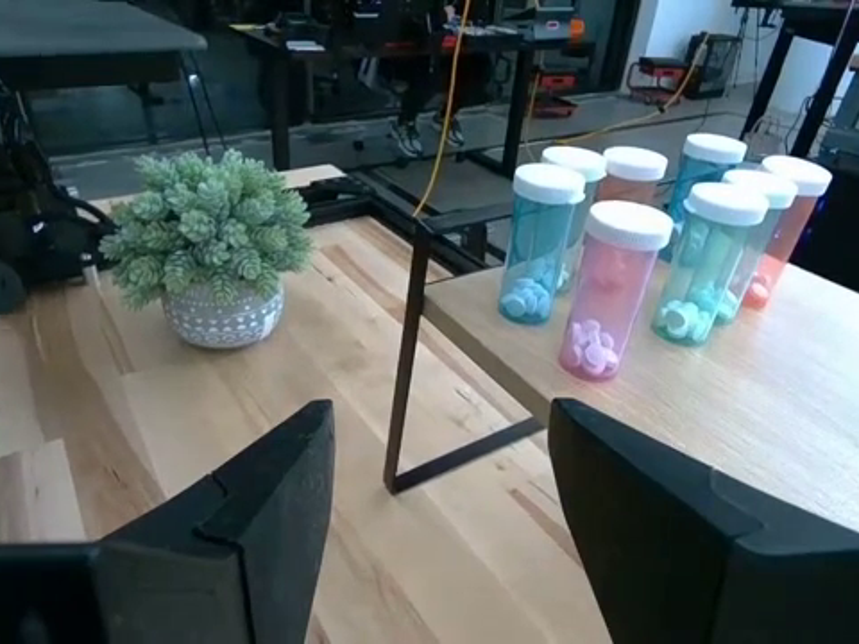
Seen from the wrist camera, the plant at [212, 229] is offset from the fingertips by 13.4 centimetres left.
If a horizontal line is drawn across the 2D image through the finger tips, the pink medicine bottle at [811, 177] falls above it.
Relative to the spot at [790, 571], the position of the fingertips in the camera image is higher.
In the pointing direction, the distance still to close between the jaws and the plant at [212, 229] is 28.7 centimetres.
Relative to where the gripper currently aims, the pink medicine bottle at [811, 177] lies 16.0 centimetres right and 2.8 centimetres up.
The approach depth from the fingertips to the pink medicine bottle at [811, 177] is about 14.7 centimetres.
